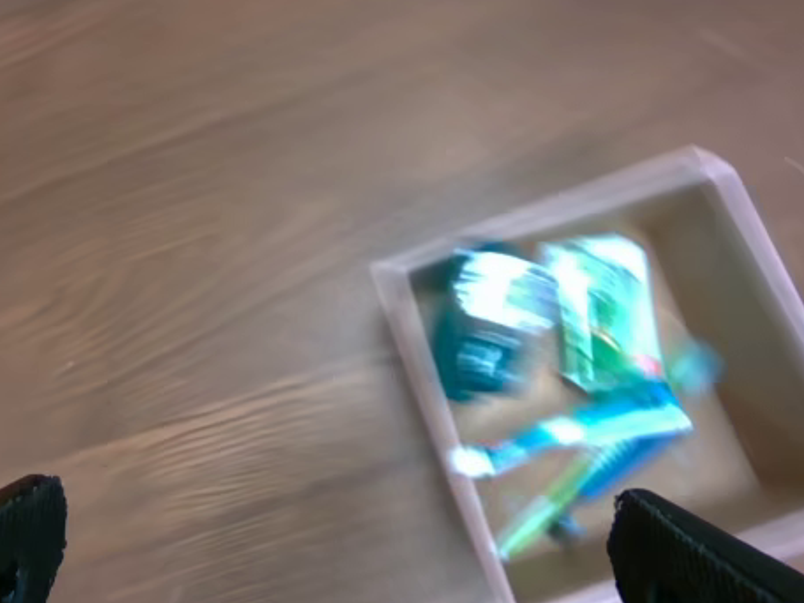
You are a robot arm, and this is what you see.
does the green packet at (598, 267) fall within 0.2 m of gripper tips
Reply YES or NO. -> NO
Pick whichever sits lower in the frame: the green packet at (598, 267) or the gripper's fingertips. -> the gripper's fingertips
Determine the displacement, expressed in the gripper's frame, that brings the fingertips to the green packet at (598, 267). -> right 0.168 m, down 0.065 m, forward 0.268 m
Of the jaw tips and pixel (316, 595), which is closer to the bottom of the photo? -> pixel (316, 595)
